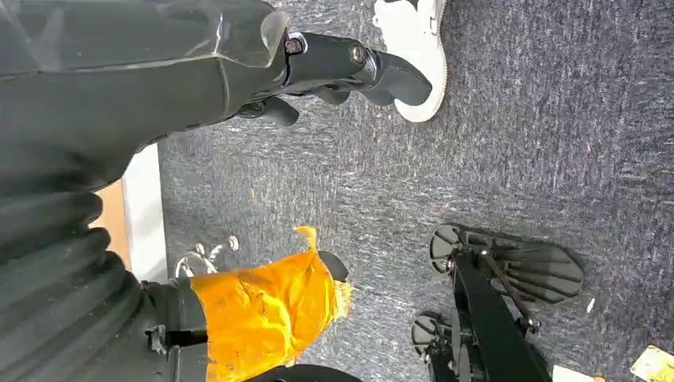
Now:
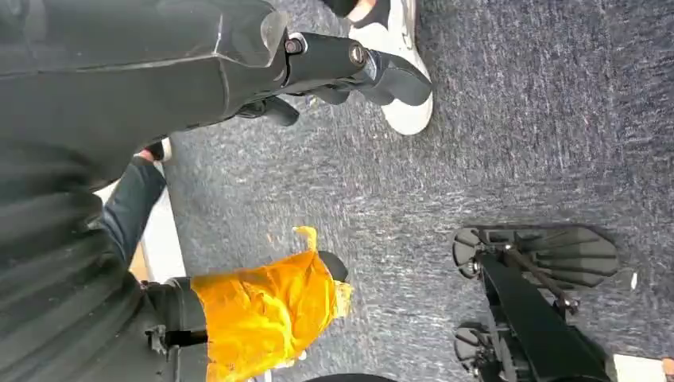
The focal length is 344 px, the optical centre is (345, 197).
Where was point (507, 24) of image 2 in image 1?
[538, 30]
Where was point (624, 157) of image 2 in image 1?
[614, 190]
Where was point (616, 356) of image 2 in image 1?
[555, 367]
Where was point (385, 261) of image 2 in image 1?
[363, 239]
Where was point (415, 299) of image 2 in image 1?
[384, 280]
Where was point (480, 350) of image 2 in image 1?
[435, 339]
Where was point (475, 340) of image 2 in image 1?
[432, 328]
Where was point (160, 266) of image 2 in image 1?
[137, 198]
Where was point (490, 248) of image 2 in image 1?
[466, 249]
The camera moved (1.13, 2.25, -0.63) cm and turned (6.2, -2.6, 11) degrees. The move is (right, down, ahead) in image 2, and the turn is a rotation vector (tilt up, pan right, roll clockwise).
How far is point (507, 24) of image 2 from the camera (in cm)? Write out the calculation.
In image 1: (538, 30)
Lens distortion: small
Without the rotation = (538, 30) rotated by (-6.2, 2.6, -11) degrees = (517, 37)
Parallax in y = 37 - 24 = 13 px
Pixels from centre = 37 - 197 = -160 px
Depth = (focal length * move down - pixels from centre * move ahead) / parallax = (344 * 2.25 - (-160) * (-0.63)) / 13 = (774 - 100.8) / 13 = 673.2 / 13 = 51.8 cm
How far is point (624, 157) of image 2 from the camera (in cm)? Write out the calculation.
In image 1: (614, 190)
Lens distortion: small
Without the rotation = (614, 190) rotated by (-6.2, 2.6, -11) degrees = (636, 173)
Parallax in y = 173 - 157 = 16 px
Pixels from centre = 173 - 197 = -24 px
Depth = (focal length * move down - pixels from centre * move ahead) / parallax = (344 * 2.25 - (-24) * (-0.63)) / 16 = (774 - 15.12) / 16 = 758.88 / 16 = 47.4 cm
